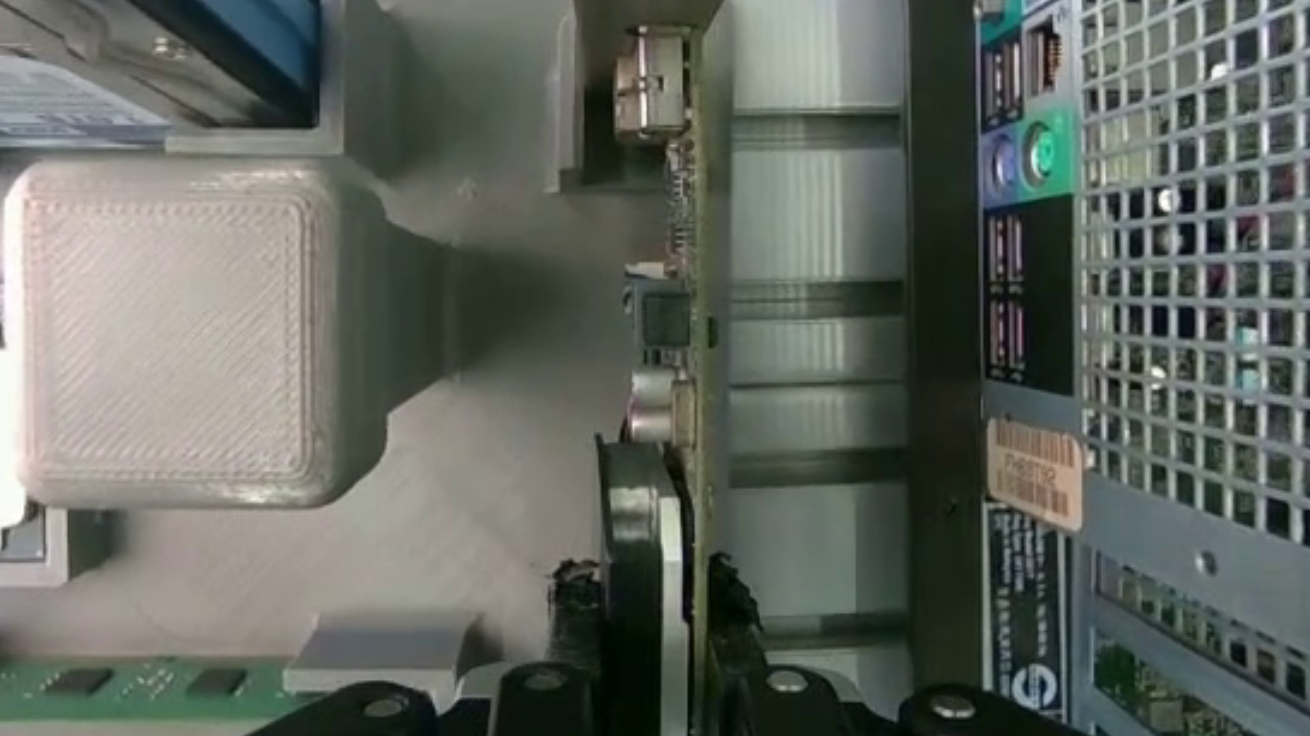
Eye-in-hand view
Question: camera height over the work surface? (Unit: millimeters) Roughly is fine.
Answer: approx. 218mm

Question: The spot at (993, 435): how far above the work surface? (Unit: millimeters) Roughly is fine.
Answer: approx. 24mm

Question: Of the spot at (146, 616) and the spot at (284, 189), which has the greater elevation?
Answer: the spot at (284, 189)

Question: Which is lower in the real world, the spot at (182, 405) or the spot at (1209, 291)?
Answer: the spot at (1209, 291)

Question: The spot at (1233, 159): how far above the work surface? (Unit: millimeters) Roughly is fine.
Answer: approx. 96mm

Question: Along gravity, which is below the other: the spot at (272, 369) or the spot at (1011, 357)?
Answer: the spot at (1011, 357)

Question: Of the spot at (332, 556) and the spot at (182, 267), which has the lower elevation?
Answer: the spot at (332, 556)

